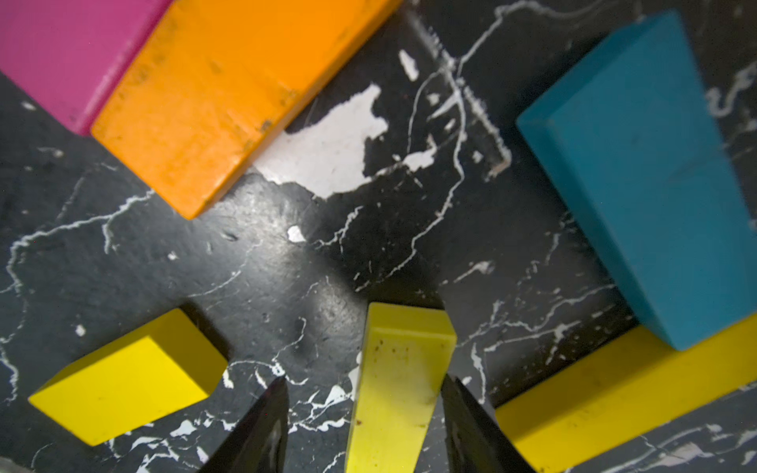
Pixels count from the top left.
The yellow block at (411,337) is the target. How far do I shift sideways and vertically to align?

Right 1.3 centimetres; up 2.5 centimetres.

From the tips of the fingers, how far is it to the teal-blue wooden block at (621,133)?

10.0 centimetres.

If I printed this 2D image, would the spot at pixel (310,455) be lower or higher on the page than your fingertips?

Lower.

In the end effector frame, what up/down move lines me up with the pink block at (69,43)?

Up 9.7 centimetres.

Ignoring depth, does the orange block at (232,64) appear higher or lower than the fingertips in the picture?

Higher.

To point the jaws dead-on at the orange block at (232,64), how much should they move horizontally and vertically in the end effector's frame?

Left 3.0 centimetres; up 9.4 centimetres.

